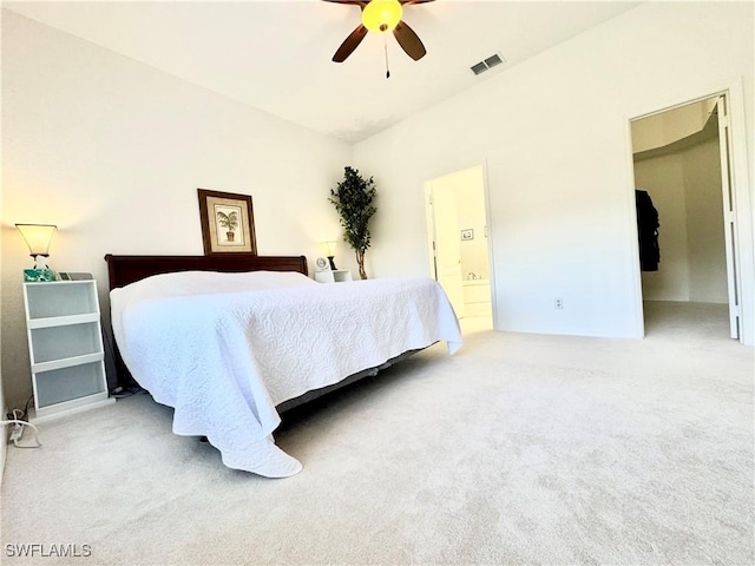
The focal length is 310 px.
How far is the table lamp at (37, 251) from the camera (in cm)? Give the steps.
Endpoints: (35, 223), (35, 282)
Physical span: about 39.5 cm
Apparent span = 282 - 223 = 59 px
Distance = focal length * physical span / apparent span = 310 * 39.5 / 59 = 207.5 cm
